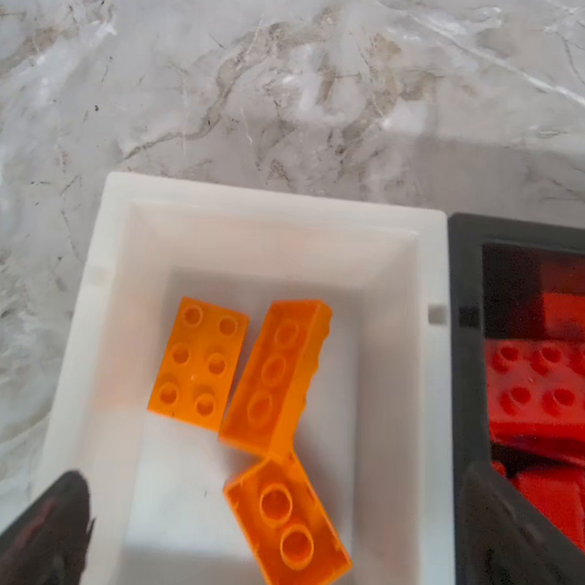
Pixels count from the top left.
Query: In this photo, which edge of the flat brick @ (197, 357) faces toward the loose brick @ (289, 532): right or left?
Result: Right
Query: Starting a slow upward pan at the bottom of the picture, which would a viewer see before the other: the tilted brick @ (275, 377) or the loose brick @ (289, 532)?
Result: The loose brick
Query: If the image is turned a quarter turn counterclockwise, does the loose brick @ (289, 532) end up lower or higher than the flat brick @ (197, 357)?
Result: Higher
Query: Scanning the photo from its right edge to its left, does the centre come after or before the black bin @ (461, 242)?
Result: After
